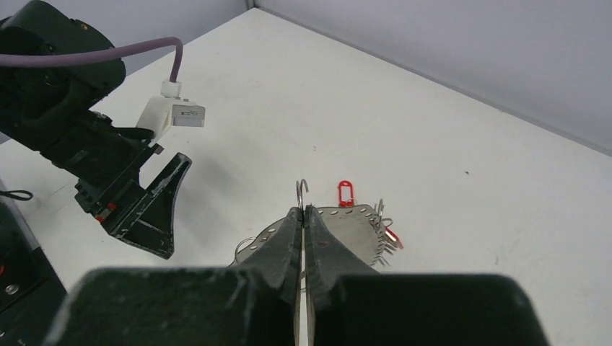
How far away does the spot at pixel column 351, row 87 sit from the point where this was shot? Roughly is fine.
Roughly 64 cm from the viewpoint.

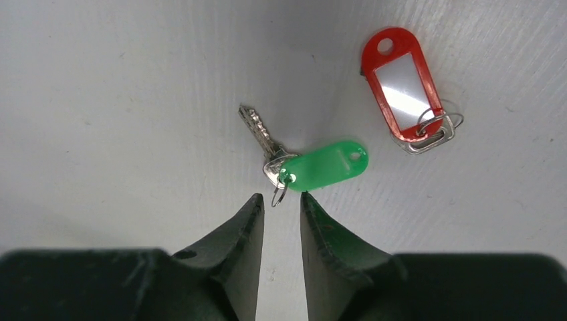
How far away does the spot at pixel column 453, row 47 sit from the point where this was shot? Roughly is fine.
Roughly 11 cm from the viewpoint.

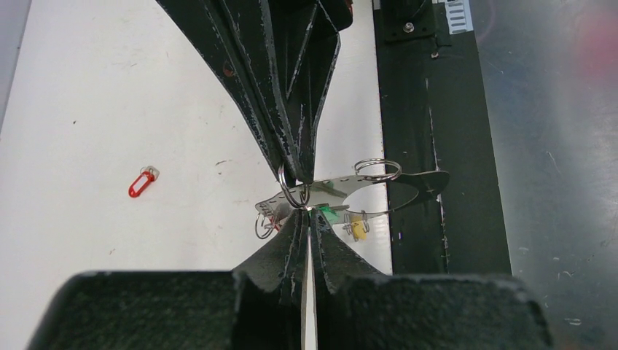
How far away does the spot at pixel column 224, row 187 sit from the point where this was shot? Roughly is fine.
Roughly 45 cm from the viewpoint.

